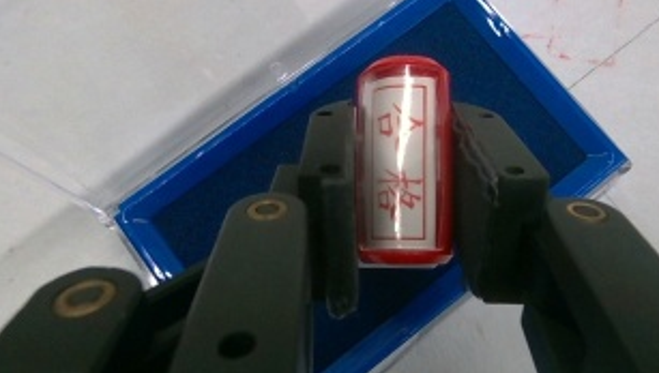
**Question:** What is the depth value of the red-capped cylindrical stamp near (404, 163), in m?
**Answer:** 0.102 meters

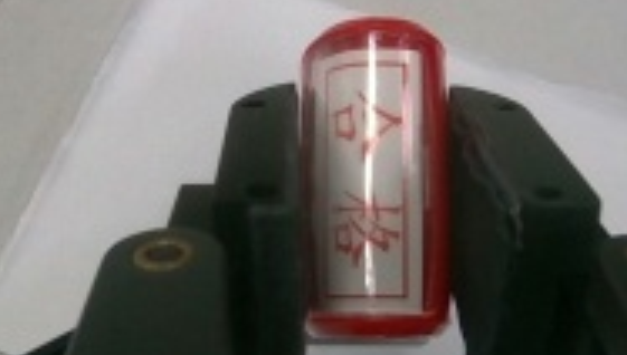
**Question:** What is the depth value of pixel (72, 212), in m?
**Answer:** 0.166 meters

